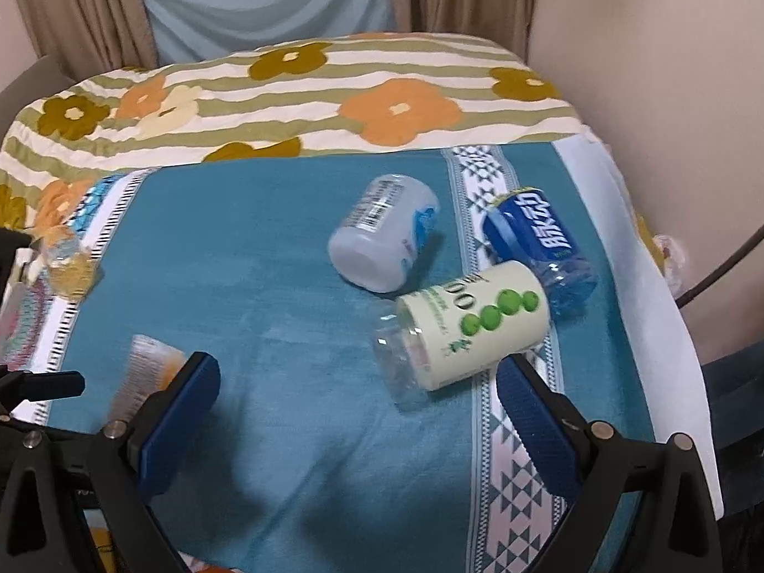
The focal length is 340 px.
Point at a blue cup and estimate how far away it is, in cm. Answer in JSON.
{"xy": [542, 244], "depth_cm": 20.2}
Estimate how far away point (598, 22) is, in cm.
58.7
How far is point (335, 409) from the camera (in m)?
0.214
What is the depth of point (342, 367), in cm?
23.1
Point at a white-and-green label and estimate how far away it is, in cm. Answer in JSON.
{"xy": [464, 332], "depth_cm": 17.6}
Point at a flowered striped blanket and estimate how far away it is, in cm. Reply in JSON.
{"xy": [299, 100], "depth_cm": 78.6}
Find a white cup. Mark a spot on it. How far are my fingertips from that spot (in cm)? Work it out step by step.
Where the fingertips would meet: pixel (357, 356), depth ≈ 12.9 cm
White cup: pixel (382, 238), depth ≈ 22.0 cm
Ahead = object depth - fingertip depth = 22.0 - 12.9 = 9.1 cm
Right of the fingertips ≈ 1.6 cm
Down from the fingertips ≈ -5.2 cm
Total distance = √(ahead² + right² + down²) = √(9.1² + 1.6² + (-5.2)²) = 10.6 cm
